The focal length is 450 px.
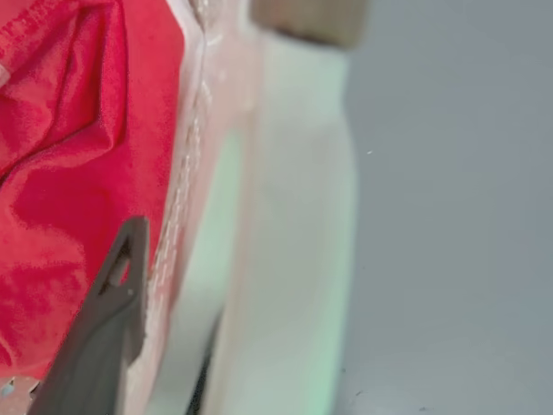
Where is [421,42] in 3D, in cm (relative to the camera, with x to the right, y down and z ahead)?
(12.8, -15.0, 44.7)

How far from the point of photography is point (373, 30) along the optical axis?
0.434 m

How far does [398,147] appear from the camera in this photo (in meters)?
0.474

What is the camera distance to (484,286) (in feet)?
1.765

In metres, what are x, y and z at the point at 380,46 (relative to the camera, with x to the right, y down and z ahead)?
(0.092, -0.147, 0.441)

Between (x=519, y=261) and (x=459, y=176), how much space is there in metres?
0.120

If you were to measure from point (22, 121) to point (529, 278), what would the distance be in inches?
21.31

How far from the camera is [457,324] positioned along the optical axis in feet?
1.784

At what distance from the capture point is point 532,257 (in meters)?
0.536

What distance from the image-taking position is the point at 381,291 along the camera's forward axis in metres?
0.518

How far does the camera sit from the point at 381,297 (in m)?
0.519

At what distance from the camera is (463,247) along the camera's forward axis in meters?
0.520

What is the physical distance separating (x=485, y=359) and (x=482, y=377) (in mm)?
22

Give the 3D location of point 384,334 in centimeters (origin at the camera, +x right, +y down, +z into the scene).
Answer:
(11.0, 13.5, 51.8)

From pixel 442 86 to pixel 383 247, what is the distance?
0.166 meters

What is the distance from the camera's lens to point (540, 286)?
0.547 m
